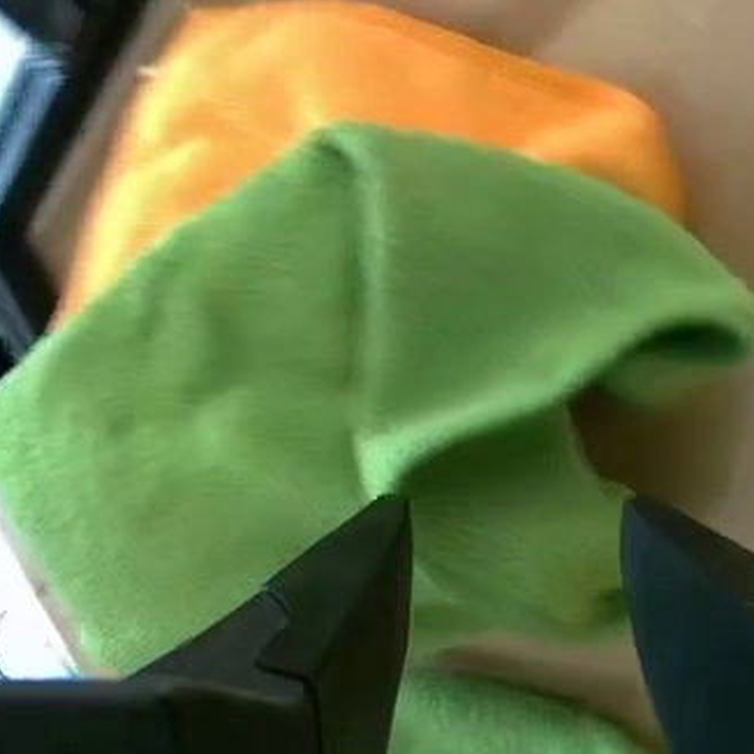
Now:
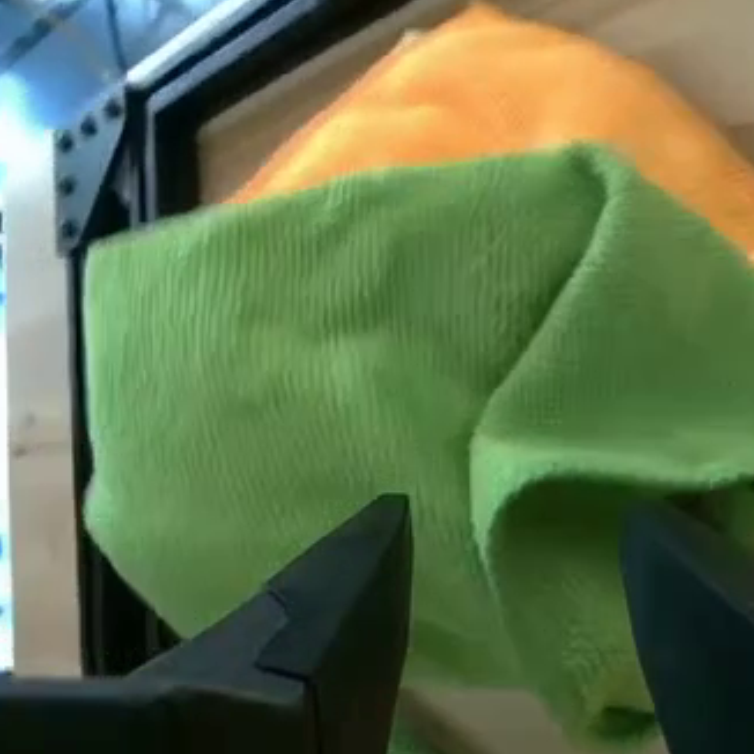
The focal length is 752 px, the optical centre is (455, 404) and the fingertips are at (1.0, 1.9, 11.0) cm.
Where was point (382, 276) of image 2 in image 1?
[209, 334]
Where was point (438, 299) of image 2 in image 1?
[266, 332]
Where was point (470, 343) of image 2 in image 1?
[313, 357]
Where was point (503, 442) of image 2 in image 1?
[379, 435]
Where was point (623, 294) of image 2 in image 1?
[422, 251]
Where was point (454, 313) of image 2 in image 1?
[286, 338]
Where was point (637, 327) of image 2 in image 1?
[449, 273]
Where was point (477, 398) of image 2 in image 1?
[341, 404]
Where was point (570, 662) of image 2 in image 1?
[524, 596]
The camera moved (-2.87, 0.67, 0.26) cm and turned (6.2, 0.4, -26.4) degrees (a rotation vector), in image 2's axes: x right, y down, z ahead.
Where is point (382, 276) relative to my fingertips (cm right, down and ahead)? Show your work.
Same point in image 1: (209, 334)
Lens distortion: small
With the camera's turn undone = (209, 334) rotated by (-6.2, -0.4, 26.4) degrees = (244, 311)
Disparity in x = 244 - 382 = -138 px
Pixels from centre = 244 - 455 = -211 px
Depth = (focal length · move right - pixels from centre · move ahead) / disparity = (752 · (-2.87) - (-211) · 0.26) / (-138) = (-2158.24 - (-54.86)) / (-138) = -2103.38 / (-138) = 15.2 cm
Right of the camera = (x - centre x) · depth / focal length = (382 - 455) · 15.2 / 752 = -1.5 cm
Down from the camera = (y - centre y) · depth / focal length = (276 - 404) · 15.2 / 752 = -2.6 cm
From the fingertips = (right, down, depth) - fingertips = (-1.5, -2.6, 15.2) - (1.0, 1.9, 11.0) = (-2.5, -4.5, 4.2) cm
Is that point where the fingertips would close? no
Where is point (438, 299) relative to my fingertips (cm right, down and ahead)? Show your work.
Same point in image 1: (266, 332)
Lens distortion: small
With the camera's turn undone = (266, 332) rotated by (-6.2, -0.4, 26.4) degrees = (296, 334)
Disparity in x = 296 - 438 = -142 px
Pixels from centre = 296 - 455 = -159 px
Depth = (focal length · move right - pixels from centre · move ahead) / disparity = (752 · (-2.87) - (-159) · 0.26) / (-142) = (-2158.24 - (-41.34)) / (-142) = -2116.9 / (-142) = 14.9 cm
Right of the camera = (x - centre x) · depth / focal length = (438 - 455) · 14.9 / 752 = -0.3 cm
Down from the camera = (y - centre y) · depth / focal length = (299 - 404) · 14.9 / 752 = -2.1 cm
From the fingertips = (right, down, depth) - fingertips = (-0.3, -2.1, 14.9) - (1.0, 1.9, 11.0) = (-1.3, -4.0, 3.9) cm
Is that point where the fingertips would close? no
